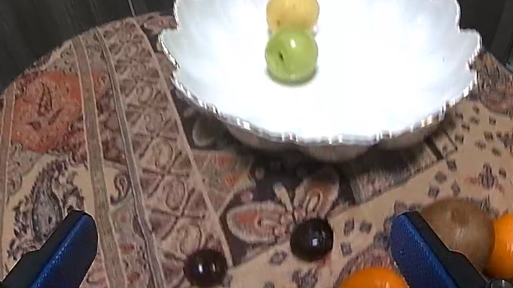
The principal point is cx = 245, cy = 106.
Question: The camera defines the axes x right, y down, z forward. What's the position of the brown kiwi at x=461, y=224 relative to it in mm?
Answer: (119, 62, 161)

